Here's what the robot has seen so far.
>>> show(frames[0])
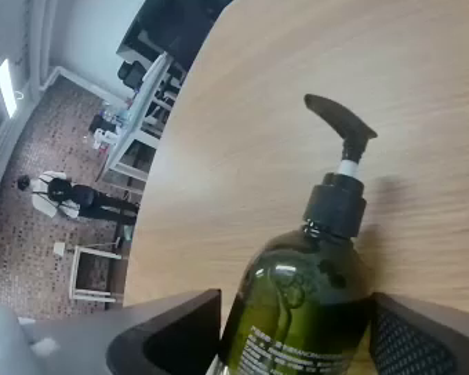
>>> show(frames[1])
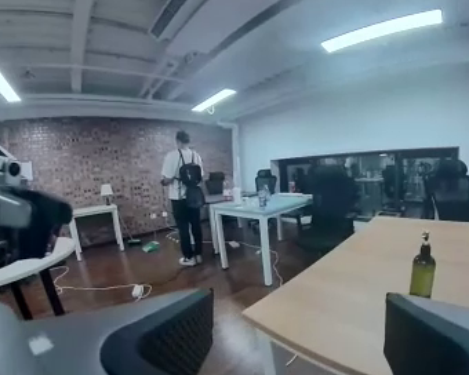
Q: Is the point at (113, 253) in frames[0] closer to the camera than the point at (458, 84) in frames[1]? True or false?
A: false
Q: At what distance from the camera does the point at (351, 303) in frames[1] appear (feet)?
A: ~1.2ft
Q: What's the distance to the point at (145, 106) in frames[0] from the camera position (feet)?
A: ~4.3ft
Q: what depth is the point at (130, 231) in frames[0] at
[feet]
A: ~9.7ft
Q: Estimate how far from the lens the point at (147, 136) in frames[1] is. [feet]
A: ~12.7ft
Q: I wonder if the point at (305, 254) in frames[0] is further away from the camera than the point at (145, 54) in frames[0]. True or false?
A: false
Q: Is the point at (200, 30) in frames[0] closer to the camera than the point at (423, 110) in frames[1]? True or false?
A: true
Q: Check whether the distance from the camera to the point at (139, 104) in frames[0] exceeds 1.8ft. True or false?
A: true
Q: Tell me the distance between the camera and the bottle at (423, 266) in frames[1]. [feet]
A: ~0.9ft
